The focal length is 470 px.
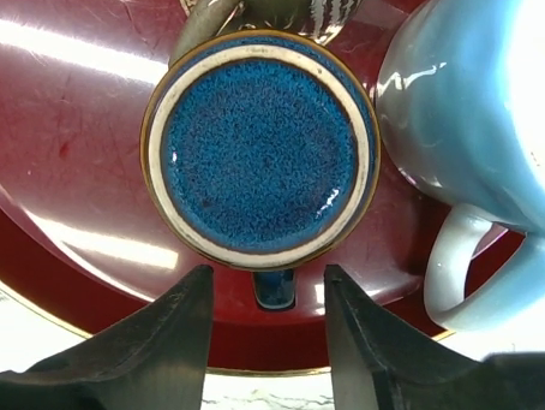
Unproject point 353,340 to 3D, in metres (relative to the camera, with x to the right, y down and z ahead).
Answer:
(0.015, 0.025, 0.087)

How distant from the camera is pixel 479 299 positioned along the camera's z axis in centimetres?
13.5

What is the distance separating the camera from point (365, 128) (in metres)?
0.107

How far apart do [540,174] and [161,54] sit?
0.455 ft

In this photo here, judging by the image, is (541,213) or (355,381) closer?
(355,381)

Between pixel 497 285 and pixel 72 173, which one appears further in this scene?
pixel 72 173

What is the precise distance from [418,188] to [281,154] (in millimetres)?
94

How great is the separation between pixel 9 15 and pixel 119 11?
1.62 inches

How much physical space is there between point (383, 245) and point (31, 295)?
13.6cm

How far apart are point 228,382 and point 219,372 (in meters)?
0.034

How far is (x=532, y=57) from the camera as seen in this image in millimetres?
94

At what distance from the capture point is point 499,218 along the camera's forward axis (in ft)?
0.401

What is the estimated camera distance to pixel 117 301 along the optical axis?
0.623ft

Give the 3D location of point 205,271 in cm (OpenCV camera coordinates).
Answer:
(-1.9, 1.9, 13.9)

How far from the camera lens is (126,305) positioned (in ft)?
0.624

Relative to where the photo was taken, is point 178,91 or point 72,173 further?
point 72,173

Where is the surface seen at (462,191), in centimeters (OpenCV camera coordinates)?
(5.2, -0.4, 12.8)

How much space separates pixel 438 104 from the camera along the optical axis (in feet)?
0.391

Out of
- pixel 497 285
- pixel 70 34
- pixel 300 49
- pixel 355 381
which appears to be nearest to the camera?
pixel 355 381

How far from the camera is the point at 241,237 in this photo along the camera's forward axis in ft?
0.364

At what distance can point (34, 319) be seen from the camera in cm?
20.1

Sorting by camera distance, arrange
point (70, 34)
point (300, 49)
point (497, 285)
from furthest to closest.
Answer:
point (70, 34) → point (497, 285) → point (300, 49)

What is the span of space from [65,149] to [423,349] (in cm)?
15.8
